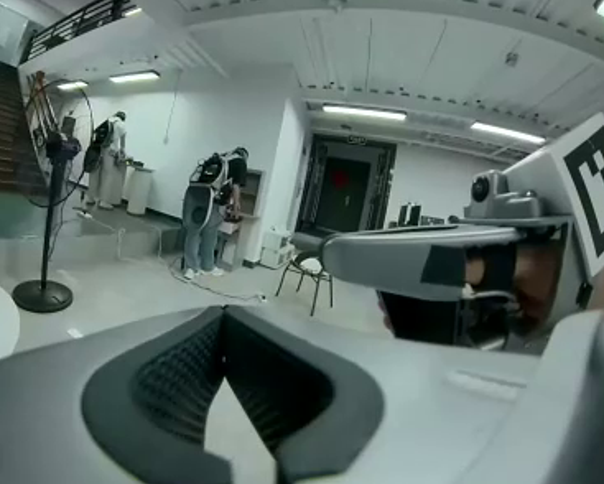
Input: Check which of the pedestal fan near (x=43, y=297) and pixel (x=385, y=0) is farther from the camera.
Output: pixel (x=385, y=0)
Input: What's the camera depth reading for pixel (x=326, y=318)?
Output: approximately 2.46 metres
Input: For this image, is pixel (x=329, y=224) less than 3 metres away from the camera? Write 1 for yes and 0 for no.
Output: 0
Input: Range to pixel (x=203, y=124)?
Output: approximately 3.17 metres
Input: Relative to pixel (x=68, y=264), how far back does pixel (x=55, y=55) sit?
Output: approximately 0.66 metres
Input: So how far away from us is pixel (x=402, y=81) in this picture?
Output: approximately 3.05 metres
